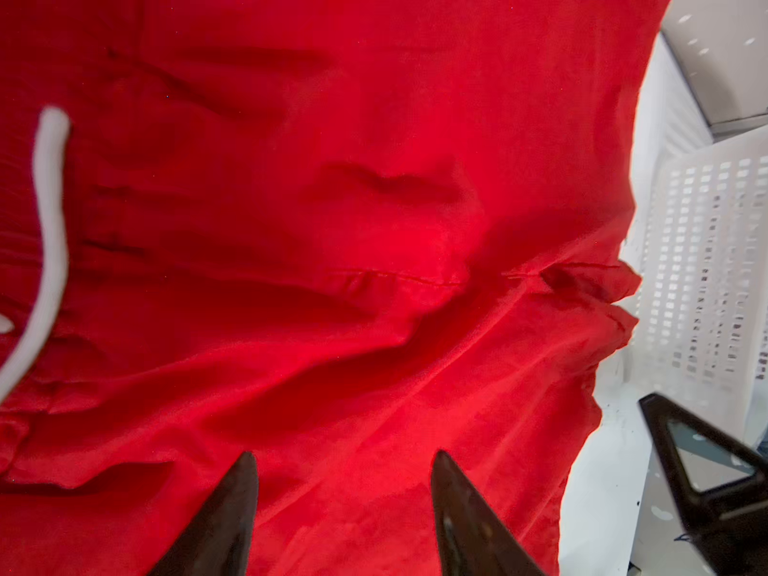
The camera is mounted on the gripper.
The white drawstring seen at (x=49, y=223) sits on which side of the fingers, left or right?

left

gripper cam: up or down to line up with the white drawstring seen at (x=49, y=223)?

up

